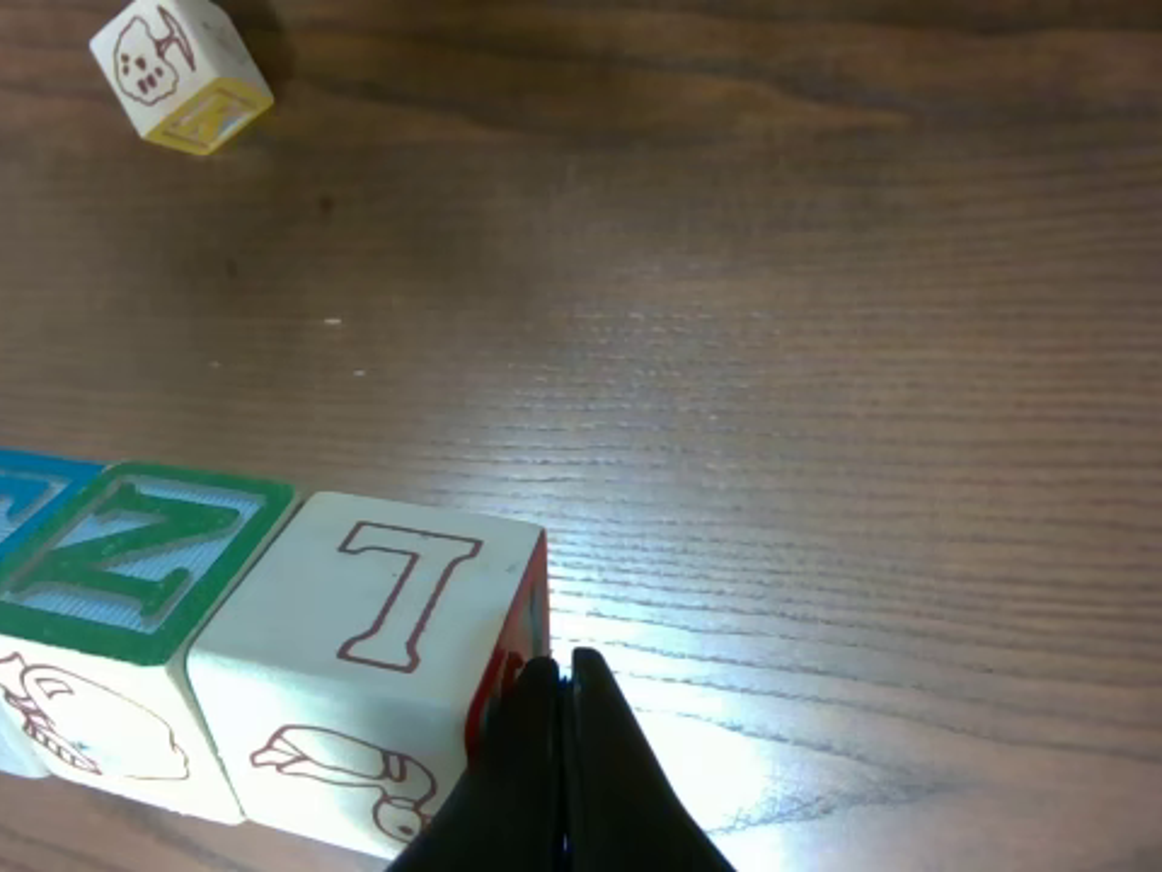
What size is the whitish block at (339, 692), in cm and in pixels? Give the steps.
Real size: about 4.2 cm
Endpoints: (252, 819), (463, 514)
Size in the image = sqrt((463 - 252)^2 + (819 - 514)^2) = 371 px
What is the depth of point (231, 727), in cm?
8.2
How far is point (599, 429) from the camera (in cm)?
22.8
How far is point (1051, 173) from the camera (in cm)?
19.3
